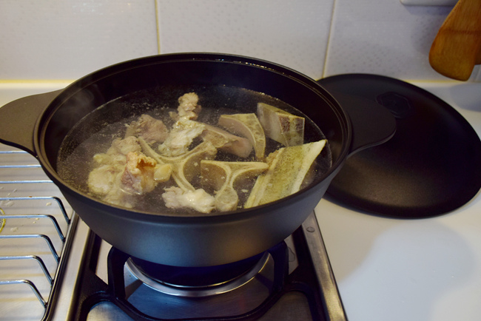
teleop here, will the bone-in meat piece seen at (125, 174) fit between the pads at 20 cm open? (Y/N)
Y

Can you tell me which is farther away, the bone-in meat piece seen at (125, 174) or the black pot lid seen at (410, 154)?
the black pot lid

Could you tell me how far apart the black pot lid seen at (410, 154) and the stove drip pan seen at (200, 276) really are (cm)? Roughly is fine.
29 cm

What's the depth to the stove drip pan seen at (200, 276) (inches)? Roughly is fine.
19 in

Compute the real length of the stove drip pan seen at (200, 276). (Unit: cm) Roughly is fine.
12 cm

